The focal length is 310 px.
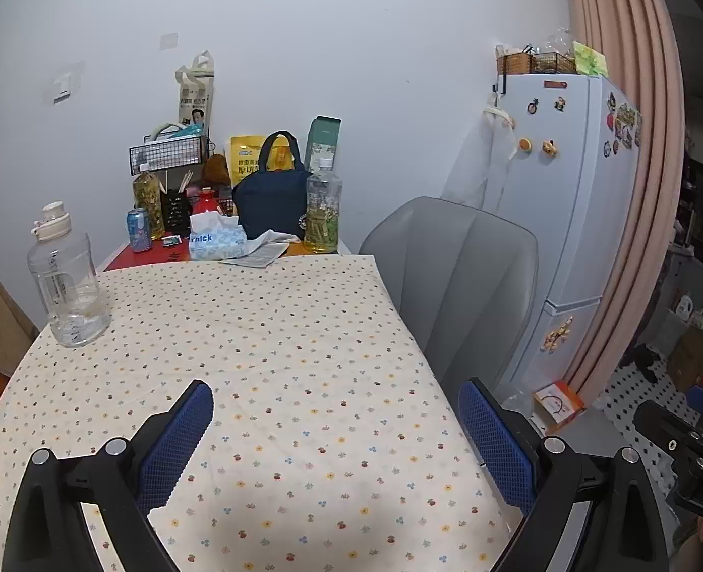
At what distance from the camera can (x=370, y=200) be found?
119.0 cm

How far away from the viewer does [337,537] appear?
205mm

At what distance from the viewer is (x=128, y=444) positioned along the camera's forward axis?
60 mm

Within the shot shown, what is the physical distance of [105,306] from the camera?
1.373 ft

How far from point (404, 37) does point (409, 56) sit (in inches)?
3.55

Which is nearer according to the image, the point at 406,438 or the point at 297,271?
the point at 406,438

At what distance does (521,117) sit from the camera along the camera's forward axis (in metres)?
0.963

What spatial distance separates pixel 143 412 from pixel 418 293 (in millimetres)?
678

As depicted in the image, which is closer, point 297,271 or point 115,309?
point 115,309

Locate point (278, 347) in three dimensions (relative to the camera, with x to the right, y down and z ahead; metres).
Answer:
(-0.105, 0.088, 0.433)

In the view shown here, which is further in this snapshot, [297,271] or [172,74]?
[172,74]

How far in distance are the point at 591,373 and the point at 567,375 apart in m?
0.162

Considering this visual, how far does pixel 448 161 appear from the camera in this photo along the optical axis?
1.192m

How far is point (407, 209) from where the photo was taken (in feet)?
2.697

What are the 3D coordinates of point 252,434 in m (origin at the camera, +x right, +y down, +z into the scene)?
(-0.105, 0.160, 0.295)

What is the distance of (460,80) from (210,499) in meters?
1.450

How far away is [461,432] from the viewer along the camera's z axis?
1.063 feet

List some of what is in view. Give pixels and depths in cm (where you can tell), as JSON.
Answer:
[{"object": "clear water jug", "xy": [65, 285]}, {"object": "can", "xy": [139, 230], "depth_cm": 67.0}, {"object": "navy bag", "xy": [274, 199], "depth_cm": 75.8}, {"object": "tea bottle", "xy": [323, 209], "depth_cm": 72.0}, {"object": "dotted cloth", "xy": [254, 356], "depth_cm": 41.0}, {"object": "tissue pack", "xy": [214, 242], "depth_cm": 65.2}]
